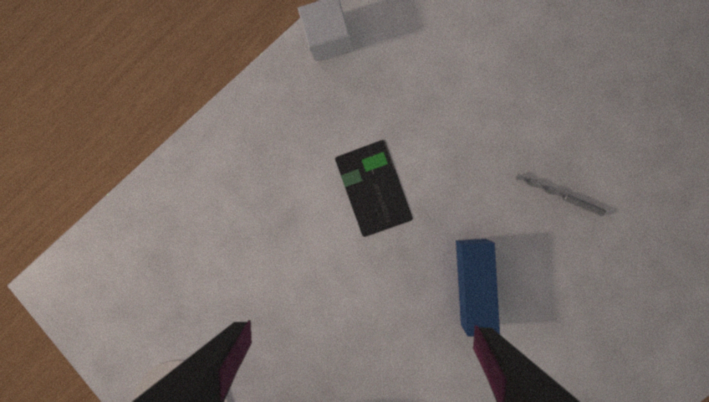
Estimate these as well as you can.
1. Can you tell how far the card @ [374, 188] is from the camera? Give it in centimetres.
39.0
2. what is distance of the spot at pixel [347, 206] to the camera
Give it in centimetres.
39.3
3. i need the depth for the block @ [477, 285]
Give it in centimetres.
35.5
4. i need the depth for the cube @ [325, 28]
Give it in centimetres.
35.2
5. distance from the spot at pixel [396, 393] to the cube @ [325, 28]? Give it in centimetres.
35.9
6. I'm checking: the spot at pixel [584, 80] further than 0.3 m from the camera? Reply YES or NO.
YES
